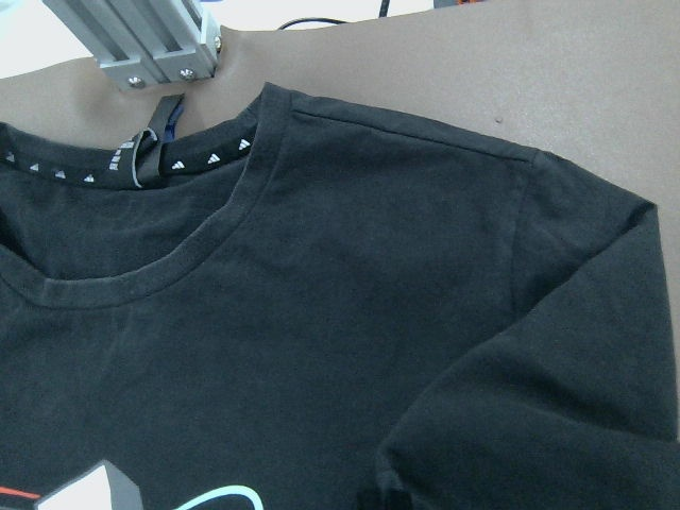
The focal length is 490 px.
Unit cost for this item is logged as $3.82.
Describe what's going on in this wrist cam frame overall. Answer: A dark T-shirt is spread out on a brownish-grey surface, with its neckline to the left and some loose folds at the lower right. A silver metal frame piece with bolts sits at the top left. A pale block-shaped part and a light cyan curved strip show along the bottom edge.
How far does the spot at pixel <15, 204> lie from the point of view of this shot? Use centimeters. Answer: 28.6
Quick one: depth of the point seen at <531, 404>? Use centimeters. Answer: 19.2
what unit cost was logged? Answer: The logged unit cost is $3.82.
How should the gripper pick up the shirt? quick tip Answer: Pinch the fabric gently and lift slowly
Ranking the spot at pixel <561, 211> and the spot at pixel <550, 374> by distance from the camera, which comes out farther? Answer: spot at pixel <561, 211>
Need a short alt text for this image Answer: Dark T-shirt laid out on a tabletop
